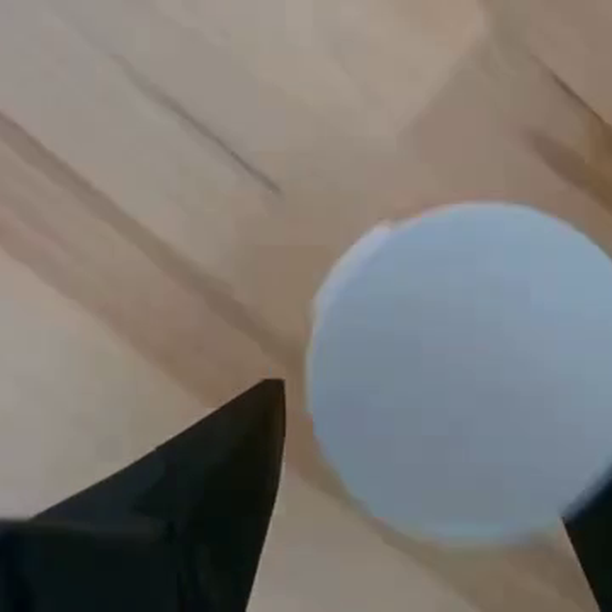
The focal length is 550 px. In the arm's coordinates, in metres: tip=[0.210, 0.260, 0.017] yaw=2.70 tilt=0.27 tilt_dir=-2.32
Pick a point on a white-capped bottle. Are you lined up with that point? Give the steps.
White-capped bottle: pixel (478, 368)
Going straight down, the gripper lands at: (418, 401)
Offset right in the picture: about -0.001 m
Offset up in the picture: about 0.015 m
Picture right, in the arm's axes = (cos(yaw), sin(yaw)) = (cos(2.70), sin(2.70)) = (-0.904, 0.427)
Picture up, in the arm's axes = (-sin(yaw), cos(yaw)) = (-0.427, -0.904)
Move = offset right * picture right + offset up * picture up = -0.001 * (-0.904, 0.427) + 0.015 * (-0.427, -0.904) = (-0.006, -0.014) m
New position = tip + move = (0.210, 0.260) + (-0.006, -0.014) = (0.204, 0.246) m
Distance to move = sqrt((-0.006)^2 + (-0.014)^2) = 0.015 m
Lined up (within 0.02 m)? 0.015 < 0.02, so yes
